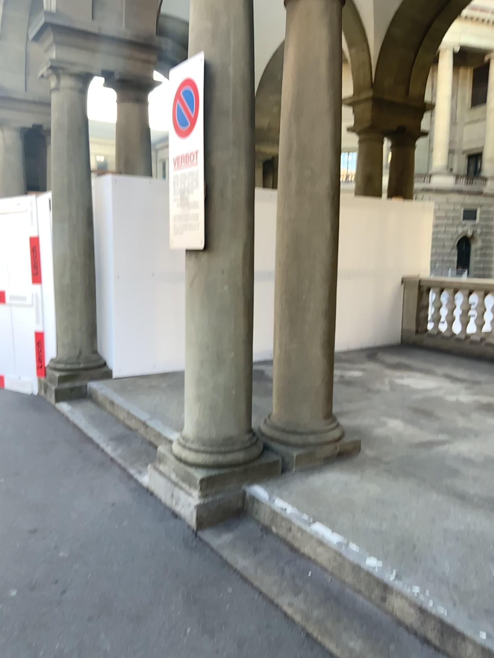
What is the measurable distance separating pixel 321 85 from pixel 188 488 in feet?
8.35

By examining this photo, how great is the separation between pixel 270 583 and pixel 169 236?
1955mm

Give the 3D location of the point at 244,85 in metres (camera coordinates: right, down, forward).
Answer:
(-0.01, -1.33, 3.09)

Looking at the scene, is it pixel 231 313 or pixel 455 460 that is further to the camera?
pixel 455 460

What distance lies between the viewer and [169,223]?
329cm

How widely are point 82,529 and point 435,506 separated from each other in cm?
188

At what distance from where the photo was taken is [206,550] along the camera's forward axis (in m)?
2.76

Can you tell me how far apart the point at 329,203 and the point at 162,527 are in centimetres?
218

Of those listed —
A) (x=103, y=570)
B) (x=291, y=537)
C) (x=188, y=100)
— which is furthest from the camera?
(x=188, y=100)

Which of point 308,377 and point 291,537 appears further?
point 308,377

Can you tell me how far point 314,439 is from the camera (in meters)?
3.52

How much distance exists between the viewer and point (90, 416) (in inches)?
193

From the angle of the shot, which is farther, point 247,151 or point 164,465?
point 164,465

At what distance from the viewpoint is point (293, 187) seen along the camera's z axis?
347cm

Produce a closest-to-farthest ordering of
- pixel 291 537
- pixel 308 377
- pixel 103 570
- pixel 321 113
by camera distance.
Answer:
pixel 103 570 → pixel 291 537 → pixel 321 113 → pixel 308 377

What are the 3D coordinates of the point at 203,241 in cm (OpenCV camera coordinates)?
(-24, -45, 311)

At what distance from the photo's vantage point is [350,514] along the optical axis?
281 cm

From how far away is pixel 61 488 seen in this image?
3.49m

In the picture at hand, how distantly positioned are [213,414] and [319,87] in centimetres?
208

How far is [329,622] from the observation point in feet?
7.32

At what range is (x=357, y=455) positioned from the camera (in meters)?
3.58

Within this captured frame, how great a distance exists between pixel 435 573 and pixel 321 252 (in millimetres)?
1949

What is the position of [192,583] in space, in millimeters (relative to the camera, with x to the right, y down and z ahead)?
(-239, 1183, 2486)
